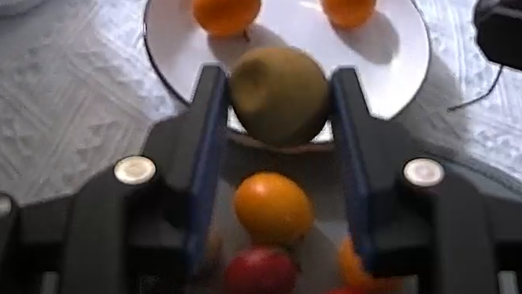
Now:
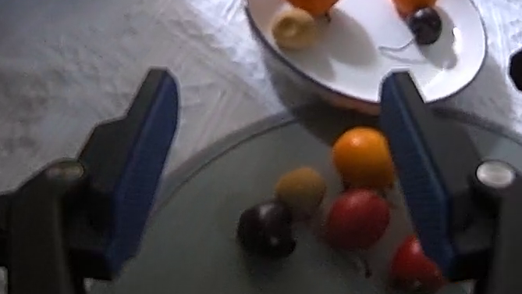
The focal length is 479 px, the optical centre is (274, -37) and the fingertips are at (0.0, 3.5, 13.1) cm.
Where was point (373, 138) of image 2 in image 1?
[280, 184]
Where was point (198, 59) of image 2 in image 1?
[102, 95]
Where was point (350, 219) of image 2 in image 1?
[248, 280]
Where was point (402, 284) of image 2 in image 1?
out of view
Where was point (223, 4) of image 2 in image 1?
[134, 30]
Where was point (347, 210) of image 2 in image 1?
[245, 270]
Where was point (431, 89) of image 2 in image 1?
[375, 101]
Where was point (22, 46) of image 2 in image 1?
out of view
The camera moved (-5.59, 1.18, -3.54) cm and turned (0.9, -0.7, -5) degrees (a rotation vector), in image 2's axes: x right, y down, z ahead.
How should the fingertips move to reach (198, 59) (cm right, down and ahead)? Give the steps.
In image 1: (102, 95)
Lens distortion: too large to triangulate
Estimated depth ≈ 29.4 cm
Right of the camera ≈ -4.8 cm
Down from the camera ≈ 6.1 cm
Offset = (right, down, depth) − fingertips = (-4.8, 6.1, 29.4) − (0.0, 3.5, 13.1) = (-4.8, 2.6, 16.3) cm
Between the fingers? no
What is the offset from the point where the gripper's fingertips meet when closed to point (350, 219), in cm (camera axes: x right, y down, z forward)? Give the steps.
In image 1: (248, 280)
Lens distortion: too large to triangulate
Estimated depth ≈ 19.5 cm
Right of the camera ≈ 3.5 cm
Down from the camera ≈ 11.7 cm
Offset = (right, down, depth) − fingertips = (3.5, 11.7, 19.5) − (0.0, 3.5, 13.1) = (3.5, 8.2, 6.4) cm
Between the fingers? no
